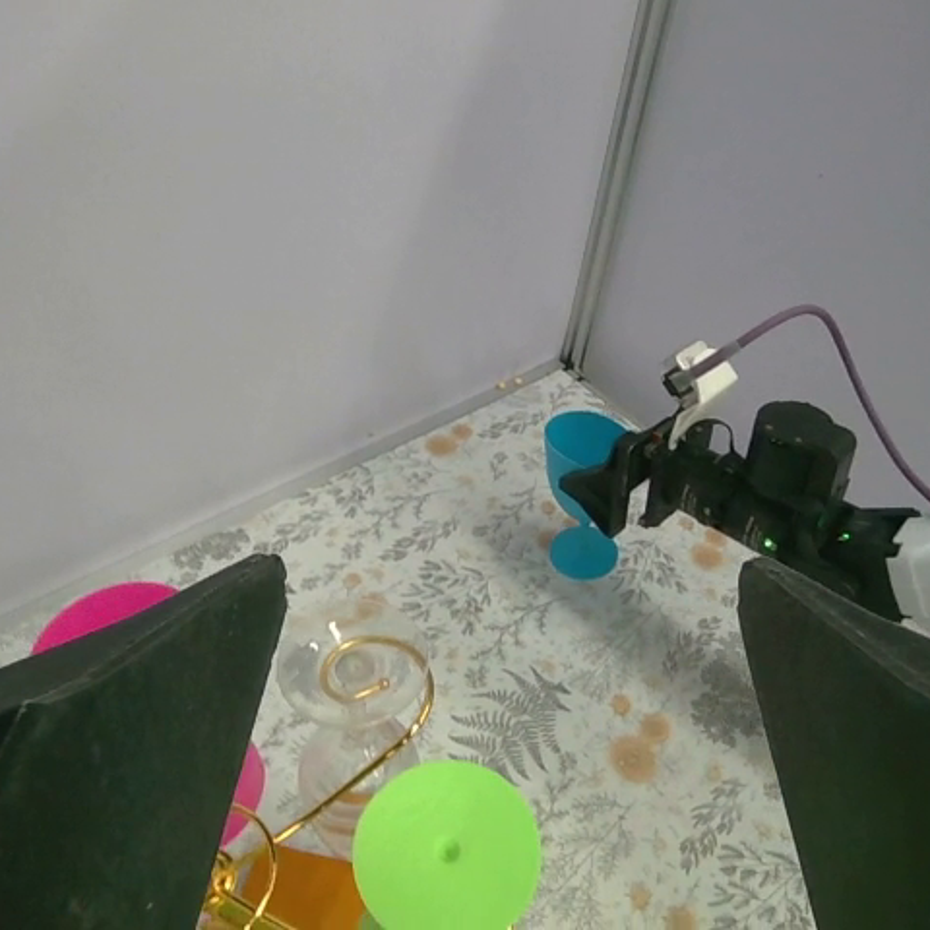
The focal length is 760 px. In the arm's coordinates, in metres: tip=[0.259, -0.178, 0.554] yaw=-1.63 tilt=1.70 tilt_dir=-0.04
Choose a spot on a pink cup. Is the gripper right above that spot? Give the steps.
Pink cup: at (109, 605)
Going straight down, the gripper lands at: (425, 911)
Offset right in the picture ≈ -0.160 m
Offset up in the picture ≈ 0.122 m
Picture right, in the arm's axes = (cos(yaw), sin(yaw)) = (cos(-1.63), sin(-1.63)) = (-0.059, -0.998)
Picture up, in the arm's axes = (-sin(yaw), cos(yaw)) = (0.998, -0.059)
Move = offset right × picture right + offset up × picture up = -0.160 × (-0.059, -0.998) + 0.122 × (0.998, -0.059) = (0.131, 0.152) m
Target = tip + move = (0.259, -0.178) + (0.131, 0.152) = (0.390, -0.026) m
Distance to move = √(0.131² + 0.152²) = 0.201 m
Lined up (within 0.02 m)? 0.201 ≥ 0.02, so no
